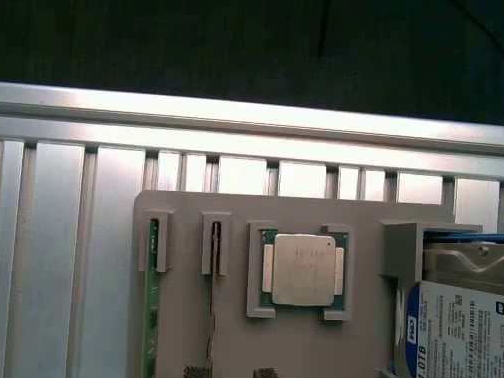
Q: Let's figure out how wide the square processor @ (304, 270) is. Roughly is fine.
A: roughly 0.04 m
Q: How far is the square processor @ (304, 270) from me, looking through this camera? Roughly is fine.
A: roughly 0.24 m
